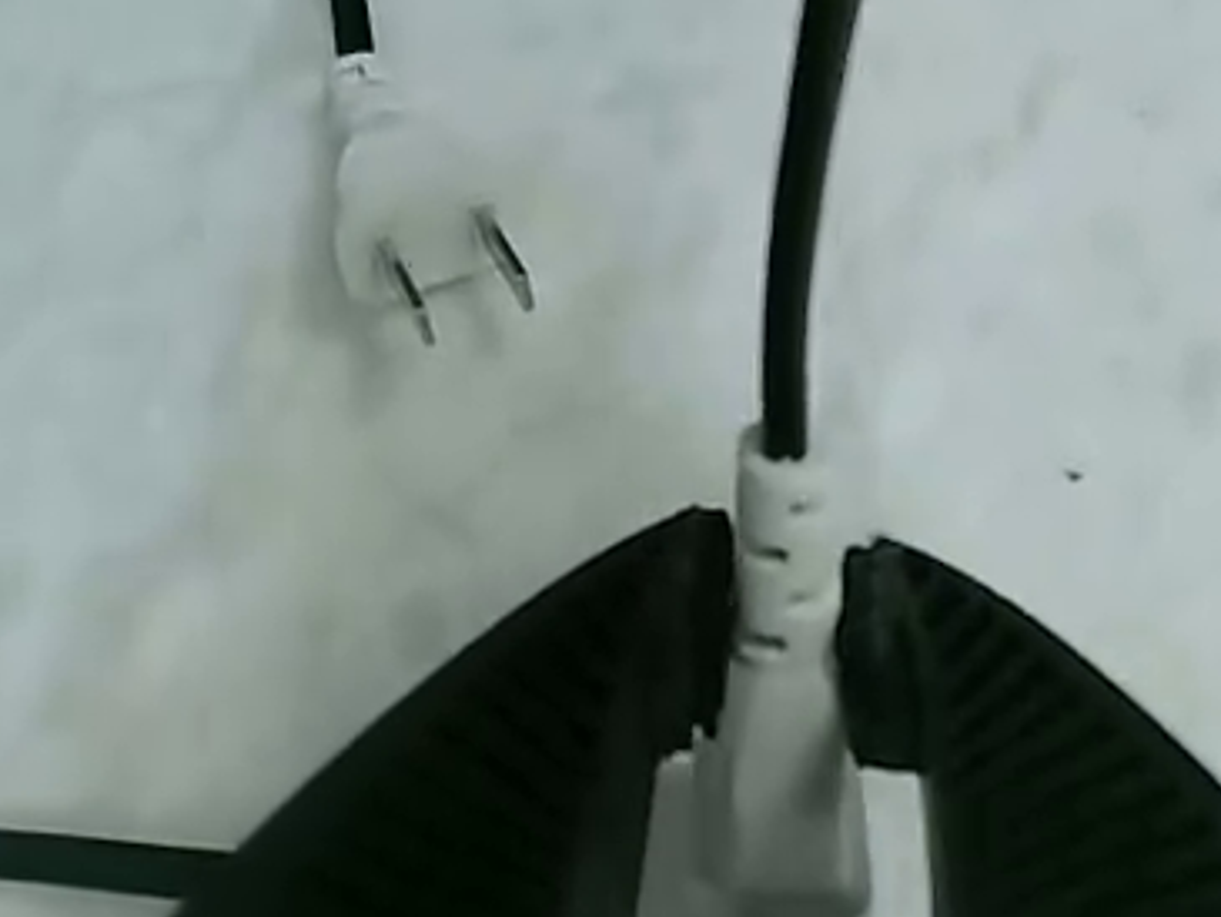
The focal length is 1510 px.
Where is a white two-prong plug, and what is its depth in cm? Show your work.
Position in the image: (416, 232)
Opposite edges: (337, 227), (477, 165)
Span in pixels = √((477 − 337)² + (227 − 165)²) = 153 px
Actual span ≈ 2.0 cm
Depth = focal length × actual span ÷ span in pixels = 1510 × 2.0 ÷ 153 = 19.7 cm
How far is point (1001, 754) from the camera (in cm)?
10.4
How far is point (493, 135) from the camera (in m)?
0.218
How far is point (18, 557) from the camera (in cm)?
20.2
